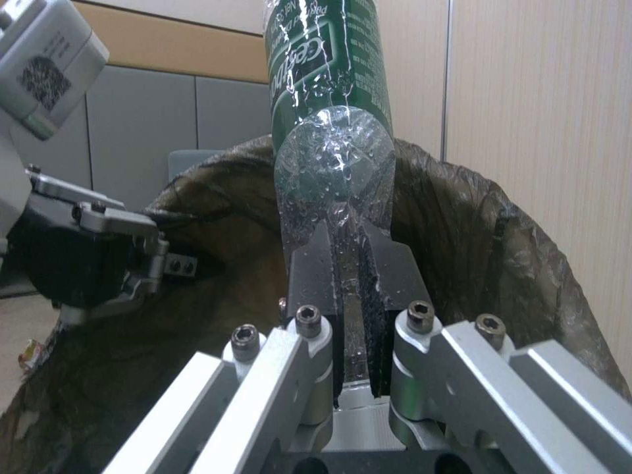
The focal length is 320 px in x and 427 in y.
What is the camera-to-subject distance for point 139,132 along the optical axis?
1.51m

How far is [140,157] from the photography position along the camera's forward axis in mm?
1534

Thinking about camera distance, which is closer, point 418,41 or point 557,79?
point 557,79

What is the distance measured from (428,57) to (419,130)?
164 millimetres

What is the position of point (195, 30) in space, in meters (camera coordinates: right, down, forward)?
(-0.626, -0.800, 1.640)

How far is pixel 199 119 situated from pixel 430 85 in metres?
1.24

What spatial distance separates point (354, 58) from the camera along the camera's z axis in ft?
0.44

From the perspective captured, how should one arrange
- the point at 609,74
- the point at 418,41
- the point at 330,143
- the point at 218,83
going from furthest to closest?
the point at 218,83 > the point at 418,41 > the point at 609,74 > the point at 330,143

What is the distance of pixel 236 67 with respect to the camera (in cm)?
183.2

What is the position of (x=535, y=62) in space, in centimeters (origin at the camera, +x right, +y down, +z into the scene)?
(50.9, -30.7, 73.8)

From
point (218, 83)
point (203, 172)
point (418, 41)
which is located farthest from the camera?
point (218, 83)

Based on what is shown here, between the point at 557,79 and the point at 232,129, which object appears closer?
the point at 557,79

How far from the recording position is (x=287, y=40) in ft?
0.47

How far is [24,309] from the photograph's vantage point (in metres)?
1.11

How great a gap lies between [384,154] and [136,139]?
1662 millimetres

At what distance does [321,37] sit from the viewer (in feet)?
0.45

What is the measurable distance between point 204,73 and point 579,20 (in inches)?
62.21

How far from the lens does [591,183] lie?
0.67 metres

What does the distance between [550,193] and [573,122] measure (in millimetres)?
121

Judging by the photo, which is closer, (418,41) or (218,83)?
(418,41)

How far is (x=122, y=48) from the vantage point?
1.41m

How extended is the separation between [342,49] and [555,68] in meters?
0.80

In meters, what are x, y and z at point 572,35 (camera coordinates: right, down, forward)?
(0.546, -0.325, 0.678)
